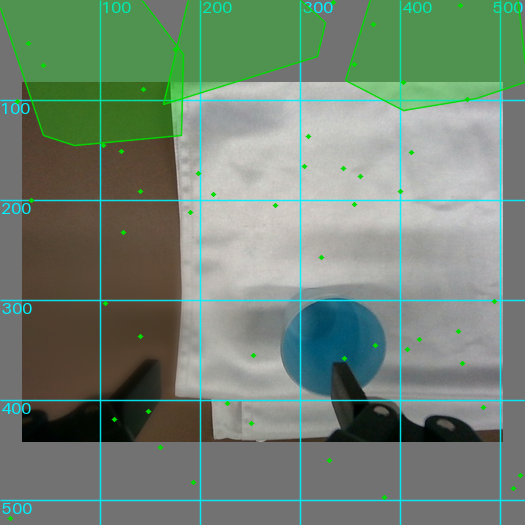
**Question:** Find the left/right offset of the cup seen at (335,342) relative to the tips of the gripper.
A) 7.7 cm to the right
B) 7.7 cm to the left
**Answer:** A)

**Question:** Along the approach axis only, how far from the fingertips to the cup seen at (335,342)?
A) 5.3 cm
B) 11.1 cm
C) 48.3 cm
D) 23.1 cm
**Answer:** B)

